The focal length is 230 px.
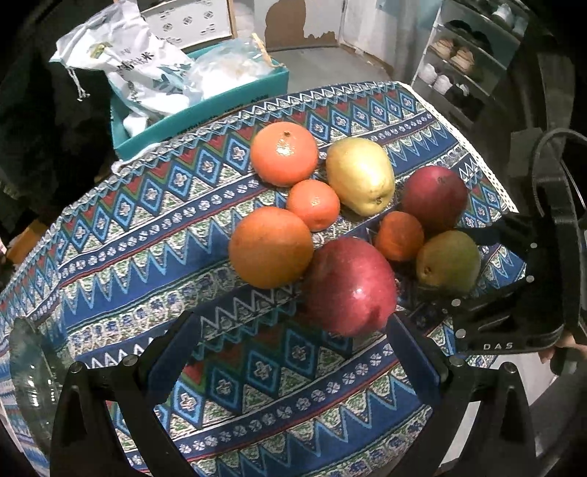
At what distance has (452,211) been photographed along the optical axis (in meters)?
0.173

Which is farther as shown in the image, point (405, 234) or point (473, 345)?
point (405, 234)

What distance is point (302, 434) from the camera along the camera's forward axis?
5.33 inches

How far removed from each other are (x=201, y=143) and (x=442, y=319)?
0.315 metres

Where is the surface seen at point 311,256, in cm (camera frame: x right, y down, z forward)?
(1.5, 0.7, 17.0)

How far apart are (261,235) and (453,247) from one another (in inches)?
5.91

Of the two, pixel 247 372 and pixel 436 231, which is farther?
pixel 436 231

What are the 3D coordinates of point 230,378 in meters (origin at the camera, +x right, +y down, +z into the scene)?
(-0.050, 0.108, 0.159)

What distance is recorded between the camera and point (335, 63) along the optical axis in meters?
1.033

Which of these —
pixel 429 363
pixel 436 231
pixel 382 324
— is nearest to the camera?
pixel 429 363

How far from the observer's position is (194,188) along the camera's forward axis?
0.712 ft

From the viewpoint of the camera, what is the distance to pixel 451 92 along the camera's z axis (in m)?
0.608

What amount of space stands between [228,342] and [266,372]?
1.58 inches

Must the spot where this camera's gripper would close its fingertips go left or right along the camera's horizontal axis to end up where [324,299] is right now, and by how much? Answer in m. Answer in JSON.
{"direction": "right", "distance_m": 0.021}

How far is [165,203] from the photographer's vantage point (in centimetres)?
20.9

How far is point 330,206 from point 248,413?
18.8cm

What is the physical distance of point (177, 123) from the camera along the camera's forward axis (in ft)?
0.975

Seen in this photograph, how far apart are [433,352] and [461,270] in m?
0.107

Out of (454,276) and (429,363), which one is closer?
(429,363)

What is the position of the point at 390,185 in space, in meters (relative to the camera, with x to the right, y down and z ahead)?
(0.085, -0.053, 0.176)

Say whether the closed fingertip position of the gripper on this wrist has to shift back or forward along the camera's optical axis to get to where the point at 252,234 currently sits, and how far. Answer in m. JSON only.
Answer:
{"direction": "forward", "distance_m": 0.025}

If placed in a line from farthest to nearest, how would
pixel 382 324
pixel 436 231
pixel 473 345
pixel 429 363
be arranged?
pixel 436 231
pixel 382 324
pixel 473 345
pixel 429 363

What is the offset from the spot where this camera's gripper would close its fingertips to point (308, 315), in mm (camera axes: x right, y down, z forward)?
(14, 23, 55)

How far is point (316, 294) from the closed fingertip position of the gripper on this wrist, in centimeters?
2.1

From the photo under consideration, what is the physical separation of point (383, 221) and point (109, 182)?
0.308 m

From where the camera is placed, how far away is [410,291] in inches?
7.55

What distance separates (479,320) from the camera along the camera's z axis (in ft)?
0.324
